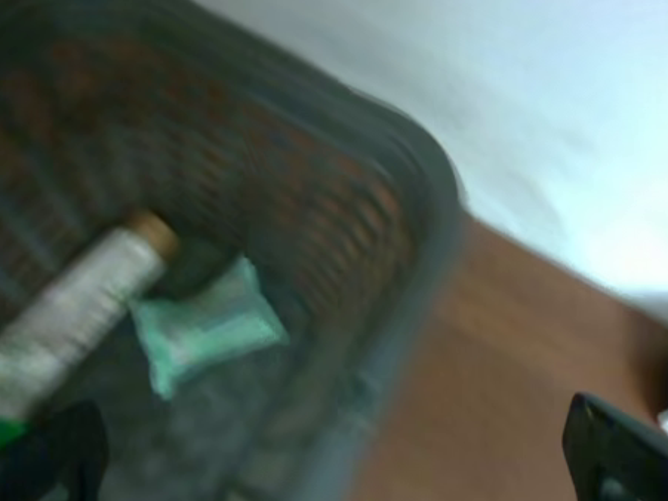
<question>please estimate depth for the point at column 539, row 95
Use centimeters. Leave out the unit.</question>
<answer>45.6</answer>
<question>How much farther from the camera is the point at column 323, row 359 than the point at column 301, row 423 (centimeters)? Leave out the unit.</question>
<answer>6.6</answer>
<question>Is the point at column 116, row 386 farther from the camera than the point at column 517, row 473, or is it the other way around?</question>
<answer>point at column 517, row 473</answer>
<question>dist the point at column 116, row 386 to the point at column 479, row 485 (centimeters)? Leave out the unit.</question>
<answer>35.9</answer>
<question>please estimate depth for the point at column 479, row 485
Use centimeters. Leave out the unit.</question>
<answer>47.5</answer>
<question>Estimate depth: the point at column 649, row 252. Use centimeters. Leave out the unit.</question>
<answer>54.1</answer>
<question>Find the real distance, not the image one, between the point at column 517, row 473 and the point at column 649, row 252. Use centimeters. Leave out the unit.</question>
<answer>28.9</answer>
